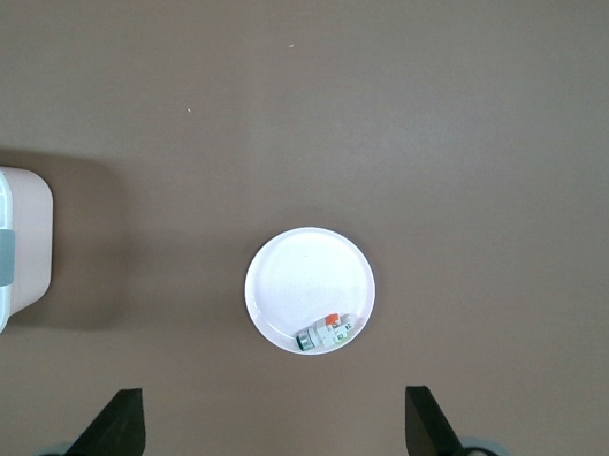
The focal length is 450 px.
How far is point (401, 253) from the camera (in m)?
0.640
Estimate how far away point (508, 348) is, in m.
0.650
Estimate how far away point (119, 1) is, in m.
0.612
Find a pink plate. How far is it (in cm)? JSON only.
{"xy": [310, 288], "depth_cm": 64.5}
